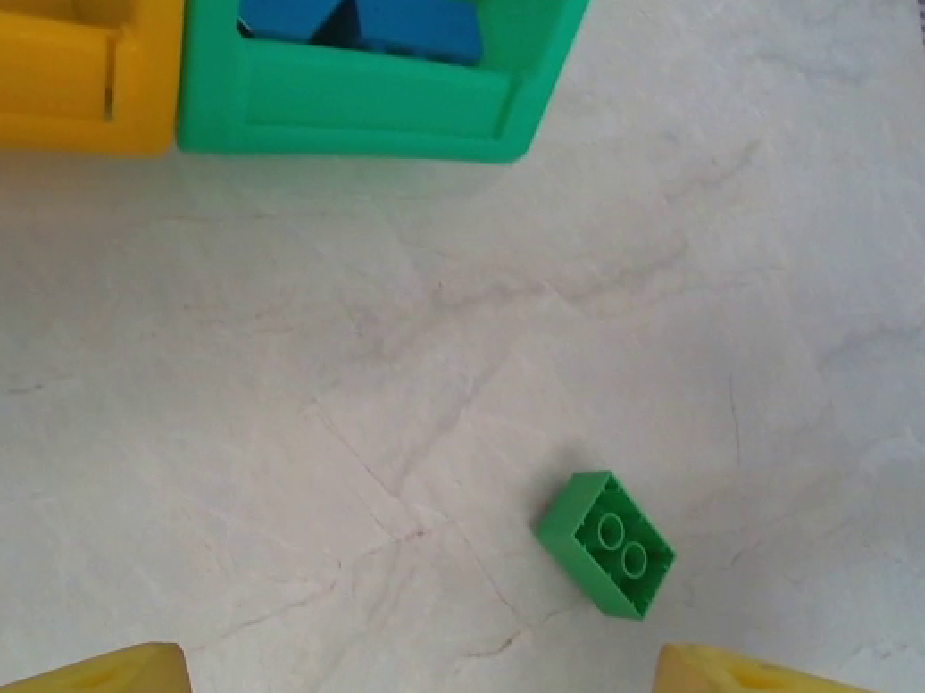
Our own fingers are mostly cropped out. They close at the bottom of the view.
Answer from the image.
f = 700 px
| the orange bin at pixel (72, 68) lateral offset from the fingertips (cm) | left 7.8 |
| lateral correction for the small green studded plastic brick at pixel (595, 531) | right |
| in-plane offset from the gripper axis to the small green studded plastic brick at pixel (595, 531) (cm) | right 6.4, down 7.4 |
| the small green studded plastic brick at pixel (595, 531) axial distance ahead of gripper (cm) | 14.0 |
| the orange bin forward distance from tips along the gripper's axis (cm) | 10.6 |
